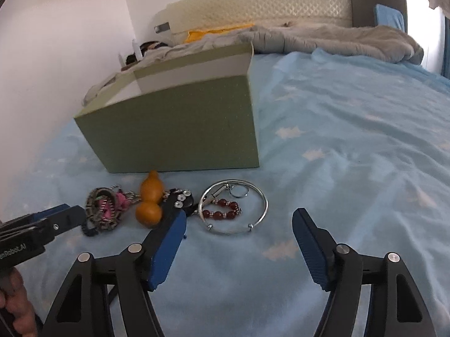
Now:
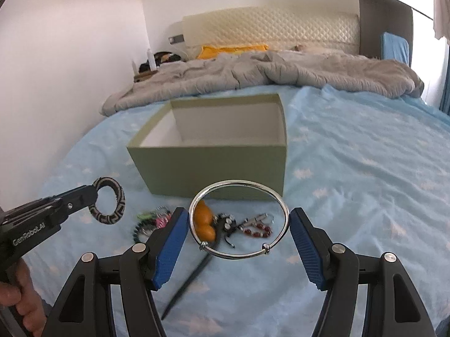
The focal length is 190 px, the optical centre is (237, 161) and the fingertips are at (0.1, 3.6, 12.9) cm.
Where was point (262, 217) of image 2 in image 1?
[223, 189]
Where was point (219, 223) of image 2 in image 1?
[169, 201]
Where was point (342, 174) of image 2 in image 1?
[341, 131]
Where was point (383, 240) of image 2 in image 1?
[409, 215]
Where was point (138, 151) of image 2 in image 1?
[85, 119]
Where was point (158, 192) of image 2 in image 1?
[116, 169]
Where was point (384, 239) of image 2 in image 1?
[410, 213]
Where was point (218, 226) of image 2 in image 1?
[168, 204]
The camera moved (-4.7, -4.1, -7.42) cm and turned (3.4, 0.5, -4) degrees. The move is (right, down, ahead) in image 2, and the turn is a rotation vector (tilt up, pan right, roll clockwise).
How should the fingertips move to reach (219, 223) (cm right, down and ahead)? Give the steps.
Match in image 1: (169, 201)
Lens distortion: small
Without the rotation = (169, 201) rotated by (-3.4, -0.5, 4) degrees = (163, 208)
Shift in x = 163 - 219 = -56 px
Pixels from centre = 163 - 237 = -74 px
Depth = (focal length · move right - pixels from centre · move ahead) / shift = (190 · (-4.7) - (-74) · (-7.42)) / (-56) = (-893 - 549.08) / (-56) = -1442.08 / (-56) = 25.8 cm
Right of the camera ≈ -2.5 cm
Down from the camera ≈ 8.8 cm
From the fingertips = (right, down, depth) - fingertips = (-2.5, 8.8, 25.8) - (0.1, 3.6, 12.9) = (-2.6, 5.2, 12.9) cm
Is that point where the fingertips would close? no
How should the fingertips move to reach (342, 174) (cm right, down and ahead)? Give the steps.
Match in image 1: (341, 131)
Lens distortion: too large to triangulate
Depth ≈ 31.0 cm
Right of the camera ≈ 19.2 cm
Down from the camera ≈ 2.4 cm
From the fingertips = (right, down, depth) - fingertips = (19.2, 2.4, 31.0) - (0.1, 3.6, 12.9) = (19.1, -1.2, 18.1) cm
Is that point where the fingertips would close? no
